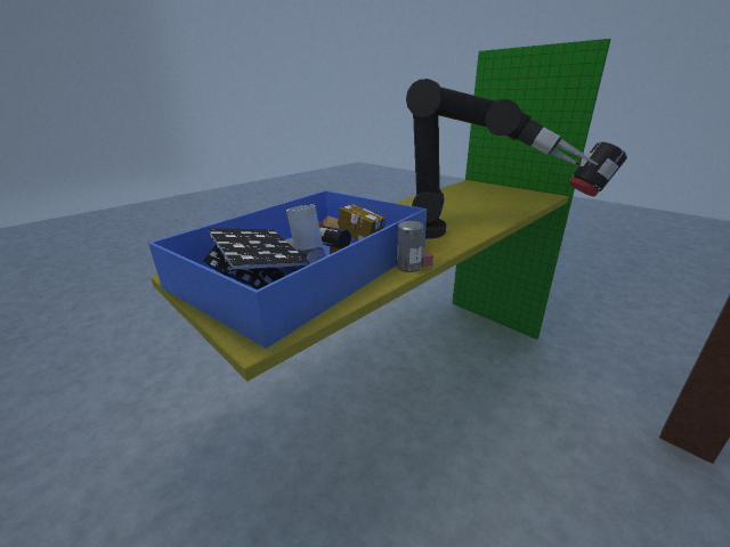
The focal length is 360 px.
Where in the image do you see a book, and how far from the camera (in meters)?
[256,248], 0.814 meters

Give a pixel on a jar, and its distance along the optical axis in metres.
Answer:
[598, 173], 0.966 metres

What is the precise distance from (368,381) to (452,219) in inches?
32.76

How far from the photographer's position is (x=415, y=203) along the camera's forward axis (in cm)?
112.6

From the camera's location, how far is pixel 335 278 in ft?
2.58

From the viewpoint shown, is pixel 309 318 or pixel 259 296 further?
pixel 309 318

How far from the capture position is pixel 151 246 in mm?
837

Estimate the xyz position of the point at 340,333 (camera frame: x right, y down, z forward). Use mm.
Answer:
(-136, 332, 2006)

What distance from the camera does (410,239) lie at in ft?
2.96

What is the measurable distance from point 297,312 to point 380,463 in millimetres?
861

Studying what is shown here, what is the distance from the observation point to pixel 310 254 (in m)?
0.90

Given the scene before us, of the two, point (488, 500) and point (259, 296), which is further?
point (488, 500)

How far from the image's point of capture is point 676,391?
5.180ft

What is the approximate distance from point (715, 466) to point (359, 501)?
1.25 metres

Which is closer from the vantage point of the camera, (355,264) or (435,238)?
(355,264)

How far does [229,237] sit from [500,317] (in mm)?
1640

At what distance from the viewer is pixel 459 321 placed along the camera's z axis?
6.836ft

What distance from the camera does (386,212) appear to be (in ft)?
3.70

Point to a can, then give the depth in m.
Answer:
[410, 246], 0.909 m

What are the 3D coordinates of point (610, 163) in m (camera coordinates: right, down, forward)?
(0.650, -0.291, 0.956)

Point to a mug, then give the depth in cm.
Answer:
[305,227], 85.2 cm
